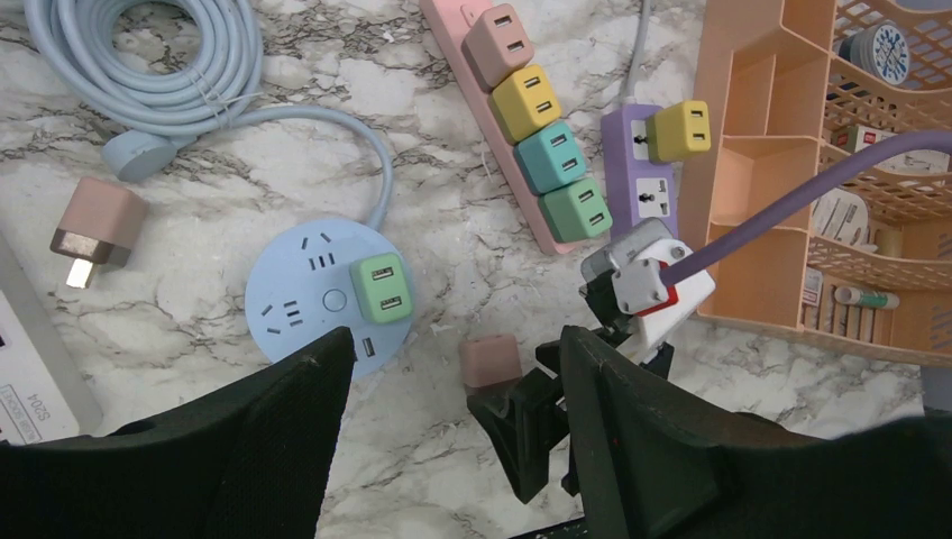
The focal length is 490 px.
Question: Should the robot shift its gripper right or left to close the space between the gripper and the green USB plug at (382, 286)? Format: JSON
Answer: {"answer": "left"}

Question: which direction does the round blue socket hub need to go to line up with the gripper, right or left as seen in the picture? Format: JSON
Answer: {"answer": "right"}

Question: The white power strip stays where it is. Does the round blue socket hub need to be moved left or right to reach it? Format: JSON
Answer: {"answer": "left"}

Question: When the white power strip is moved to the round blue socket hub, is the motion up or down in the image? Format: JSON
Answer: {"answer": "up"}

Question: Tell me whether the white power strip needs to go down or up in the image to reach the green USB plug. Format: JSON
Answer: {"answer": "up"}

